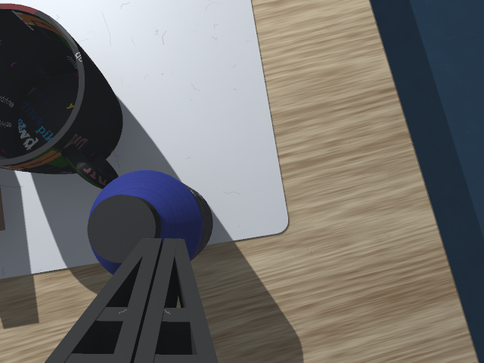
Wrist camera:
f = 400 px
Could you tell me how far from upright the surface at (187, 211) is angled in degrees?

~33°

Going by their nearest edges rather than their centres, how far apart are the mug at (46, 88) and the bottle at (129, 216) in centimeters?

~1.0 centimeters

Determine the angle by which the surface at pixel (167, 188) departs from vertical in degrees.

~33°

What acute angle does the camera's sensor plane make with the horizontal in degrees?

~5°

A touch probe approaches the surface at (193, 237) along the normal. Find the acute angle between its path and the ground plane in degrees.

~33°

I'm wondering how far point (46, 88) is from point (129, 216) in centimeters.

~20.1 centimeters

